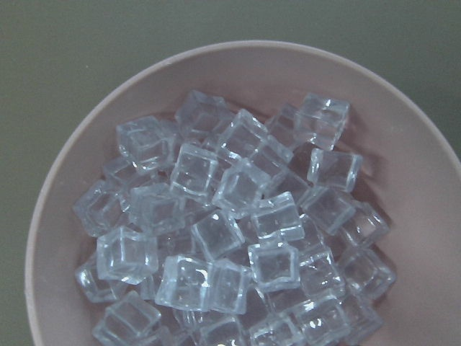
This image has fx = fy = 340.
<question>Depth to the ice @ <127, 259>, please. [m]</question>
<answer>0.167 m.</answer>
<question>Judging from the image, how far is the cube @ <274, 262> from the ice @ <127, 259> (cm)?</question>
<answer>7.6 cm.</answer>
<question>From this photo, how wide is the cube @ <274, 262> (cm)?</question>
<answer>2.5 cm.</answer>
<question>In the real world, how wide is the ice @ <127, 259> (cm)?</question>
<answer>2.9 cm.</answer>
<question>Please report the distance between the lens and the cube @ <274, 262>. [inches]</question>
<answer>6.9 in.</answer>
